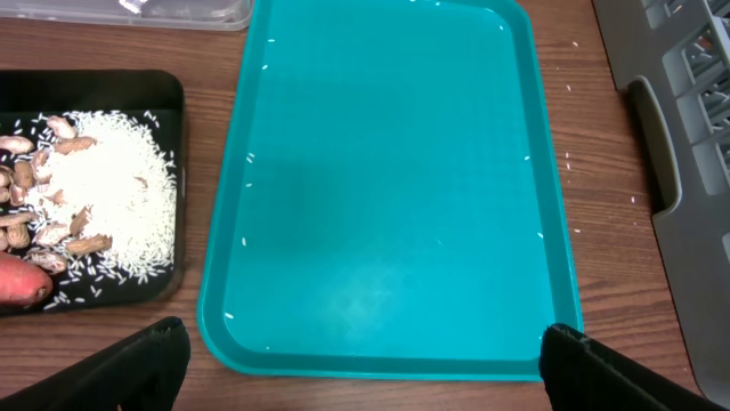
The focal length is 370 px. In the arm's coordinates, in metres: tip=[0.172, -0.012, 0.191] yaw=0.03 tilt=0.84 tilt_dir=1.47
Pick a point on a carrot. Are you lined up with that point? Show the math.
Carrot: at (23, 280)
Spot straight below the gripper: (322, 346)
Error right in the image ≈ -0.204 m
Error up in the image ≈ 0.038 m
Image right, in the arm's axes = (cos(yaw), sin(yaw)) = (cos(0.03), sin(0.03)) = (1.000, 0.030)
Image up, in the arm's axes = (-sin(yaw), cos(yaw)) = (-0.030, 1.000)
Move = error right × image right + error up × image up = -0.204 × (1.000, 0.030) + 0.038 × (-0.030, 1.000) = (-0.205, 0.032) m
New position = tip + move = (0.172, -0.012) + (-0.205, 0.032) = (-0.033, 0.020) m
Distance to move = √((-0.205)² + 0.032²) = 0.207 m
Lined up (within 0.02 m)? 0.207 ≥ 0.02, so no
